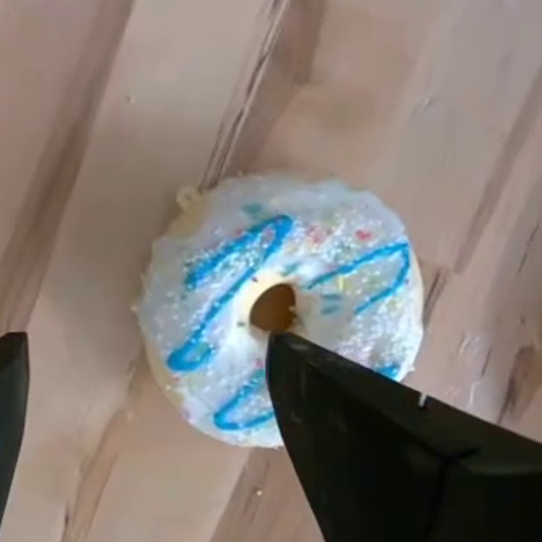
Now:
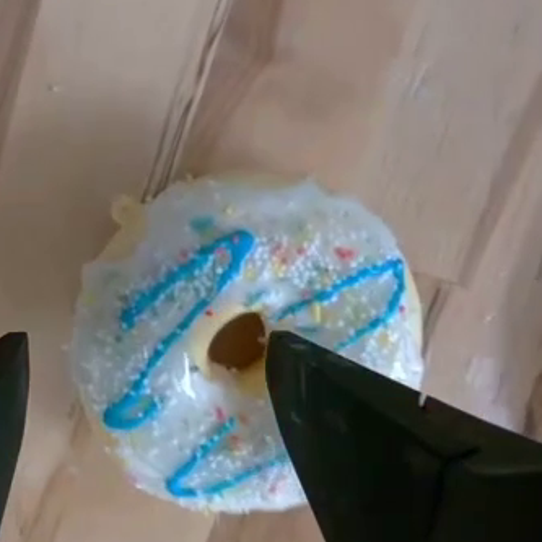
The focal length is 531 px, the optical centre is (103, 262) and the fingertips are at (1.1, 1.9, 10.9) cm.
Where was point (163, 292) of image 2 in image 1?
[221, 261]
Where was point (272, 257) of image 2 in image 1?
[307, 237]
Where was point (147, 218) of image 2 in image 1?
[207, 205]
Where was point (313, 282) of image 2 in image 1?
[338, 258]
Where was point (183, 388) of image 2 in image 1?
[231, 339]
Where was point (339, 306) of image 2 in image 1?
[358, 278]
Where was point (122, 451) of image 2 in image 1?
[181, 389]
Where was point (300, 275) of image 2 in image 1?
[328, 252]
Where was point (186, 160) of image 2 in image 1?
[236, 160]
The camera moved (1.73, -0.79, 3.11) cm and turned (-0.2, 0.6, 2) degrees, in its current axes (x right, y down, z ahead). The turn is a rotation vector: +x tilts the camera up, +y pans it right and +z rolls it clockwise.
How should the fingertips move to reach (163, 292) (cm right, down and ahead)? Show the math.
Match in image 1: (221, 261)
Lens distortion: small
Corrected for the turn = (221, 261) rotated by (0.2, -0.6, -2) degrees = (215, 255)
Disparity in x = 215 − 163 = 52 px
Pixels from centre = 215 − 103 = 112 px
Depth = (focal length × move right − pixels from centre × move ahead) / disparity = (531 × 1.73 − 112 × 3.11) / 52 = (918.63 − 348.32) / 52 = 570.31 / 52 = 11.0 cm
Right of the camera = (x − centre x) × depth / focal length = (163 − 103) × 11.0 / 531 = 1.2 cm
Down from the camera = (y − centre y) × depth / focal length = (292 − 262) × 11.0 / 531 = 0.6 cm
Offset = (right, down, depth) − fingertips = (1.2, 0.6, 11.0) − (1.1, 1.9, 10.9) = (0.1, -1.3, 0.1) cm
Is that point where the fingertips would close? maybe
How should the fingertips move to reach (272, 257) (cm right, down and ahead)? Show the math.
Match in image 1: (307, 237)
Lens distortion: small
Corrected for the turn = (307, 237) rotated by (0.2, -0.6, -2) degrees = (300, 228)
Disparity in y = 228 − 257 = -29 px
Pixels from centre = 228 − 262 = -34 px
Depth = (focal length × move down − pixels from centre × move ahead) / disparity = (531 × (-0.79) − (-34) × 3.11) / (-29) = (-419.49 − (-105.74)) / (-29) = -313.75 / (-29) = 10.8 cm
Right of the camera = (x − centre x) × depth / focal length = (272 − 103) × 10.8 / 531 = 3.4 cm
Down from the camera = (y − centre y) × depth / focal length = (257 − 262) × 10.8 / 531 = -0.1 cm
Offset = (right, down, depth) − fingertips = (3.4, -0.1, 10.8) − (1.1, 1.9, 10.9) = (2.3, -2.0, -0.1) cm
Is that point where the fingertips would close? no
